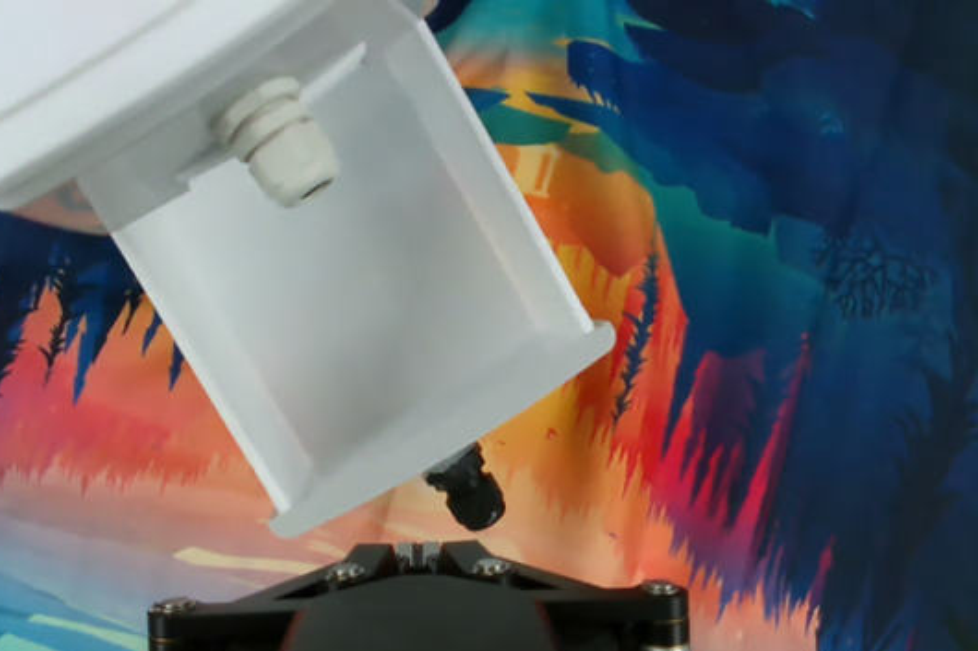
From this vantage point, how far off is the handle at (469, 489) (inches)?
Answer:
14.5
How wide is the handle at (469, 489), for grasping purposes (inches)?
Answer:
0.9
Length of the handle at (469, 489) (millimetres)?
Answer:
38
